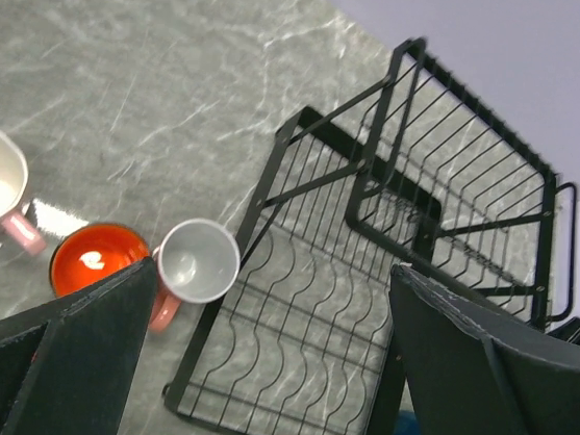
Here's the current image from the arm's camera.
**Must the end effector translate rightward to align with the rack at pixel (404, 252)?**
Yes

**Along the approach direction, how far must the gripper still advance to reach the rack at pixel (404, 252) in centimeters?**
11.6 cm

